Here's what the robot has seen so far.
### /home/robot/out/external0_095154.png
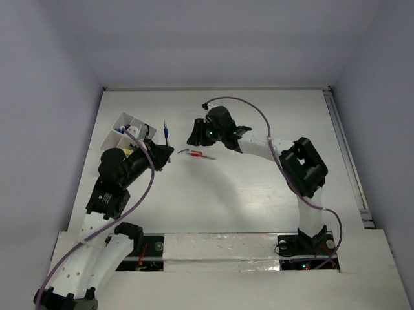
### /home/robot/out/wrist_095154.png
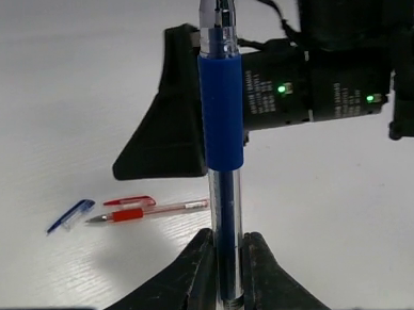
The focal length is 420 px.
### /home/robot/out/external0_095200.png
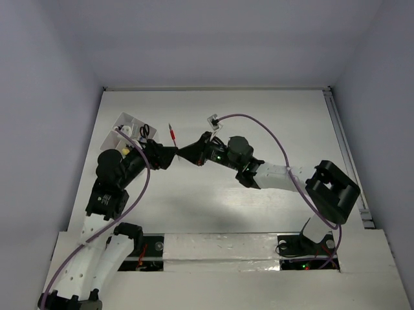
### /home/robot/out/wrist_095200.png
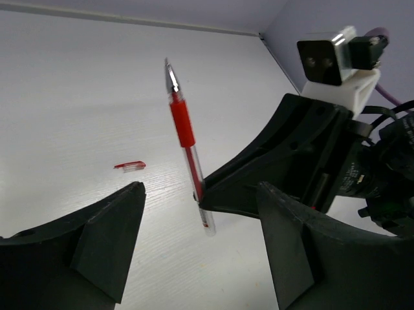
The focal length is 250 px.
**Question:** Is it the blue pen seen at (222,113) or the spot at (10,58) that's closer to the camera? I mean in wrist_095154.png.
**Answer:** the blue pen seen at (222,113)

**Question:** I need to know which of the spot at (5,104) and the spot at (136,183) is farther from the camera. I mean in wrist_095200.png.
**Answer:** the spot at (5,104)

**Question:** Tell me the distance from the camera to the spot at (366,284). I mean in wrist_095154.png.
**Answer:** 462 mm

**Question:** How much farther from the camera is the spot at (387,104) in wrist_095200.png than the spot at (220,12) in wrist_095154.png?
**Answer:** 611 mm

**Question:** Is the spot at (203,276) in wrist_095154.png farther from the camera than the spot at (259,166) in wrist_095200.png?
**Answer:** no

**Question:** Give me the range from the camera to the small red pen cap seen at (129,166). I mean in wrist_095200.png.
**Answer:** 422 mm

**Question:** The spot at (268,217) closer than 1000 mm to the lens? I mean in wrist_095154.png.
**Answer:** yes

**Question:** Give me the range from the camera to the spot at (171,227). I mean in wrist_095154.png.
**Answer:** 430 mm

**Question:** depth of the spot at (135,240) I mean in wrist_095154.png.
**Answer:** 411 mm

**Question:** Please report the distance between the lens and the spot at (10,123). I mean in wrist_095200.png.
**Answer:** 365 mm

